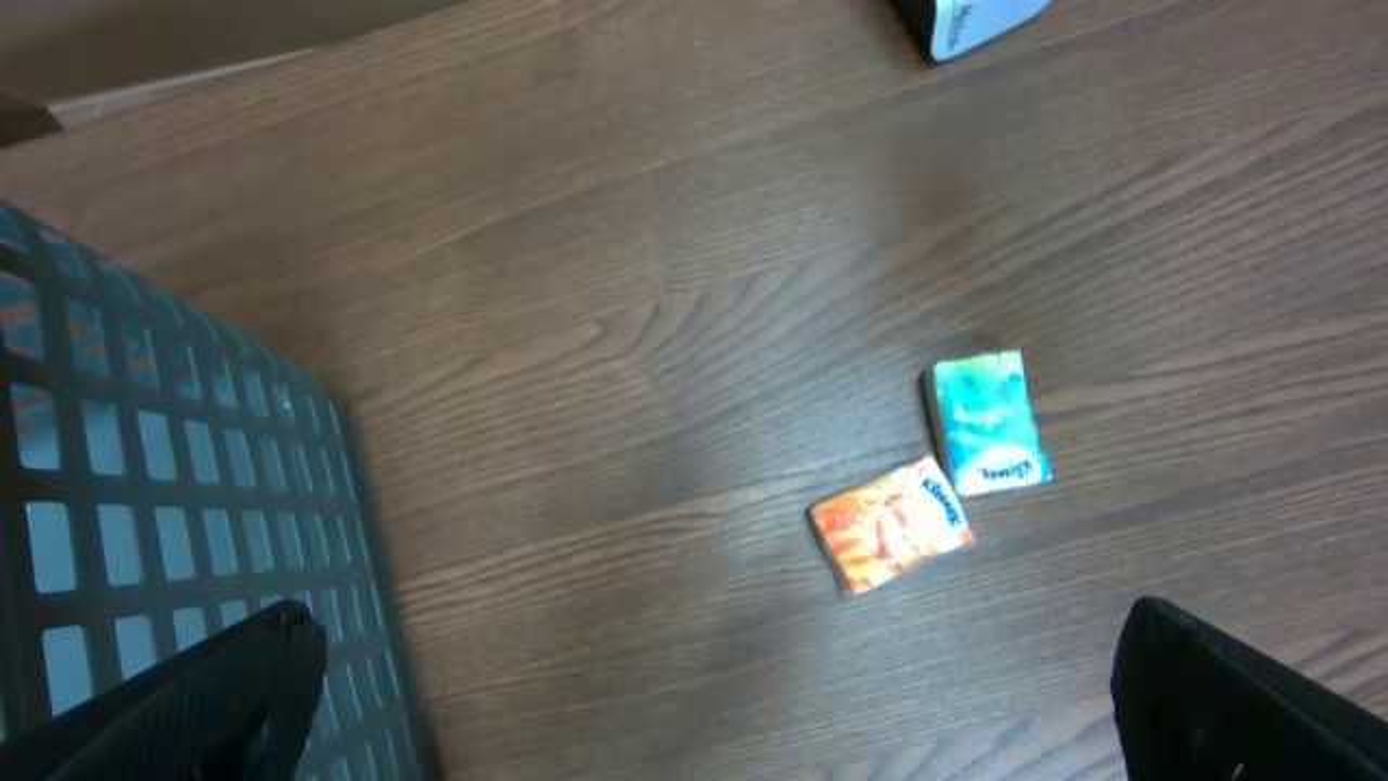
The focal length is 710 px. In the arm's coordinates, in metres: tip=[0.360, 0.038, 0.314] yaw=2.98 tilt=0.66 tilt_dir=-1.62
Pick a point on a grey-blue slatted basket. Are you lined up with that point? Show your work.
Grey-blue slatted basket: at (152, 500)
Spot straight below the gripper: (741, 559)
Error right in the image ~ -0.196 m
Error up in the image ~ 0.023 m
Image right, in the arm's axes = (cos(yaw), sin(yaw)) = (cos(2.98), sin(2.98)) = (-0.987, 0.161)
Image up, in the arm's axes = (-sin(yaw), cos(yaw)) = (-0.161, -0.987)
Move = error right * image right + error up * image up = -0.196 * (-0.987, 0.161) + 0.023 * (-0.161, -0.987) = (0.190, -0.054) m
Target = tip + move = (0.360, 0.038) + (0.190, -0.054) = (0.550, -0.016) m
Length of the move = sqrt(0.190**2 + (-0.054)**2) = 0.198 m
Lined up (within 0.02 m)? 0.198 >= 0.02, so no
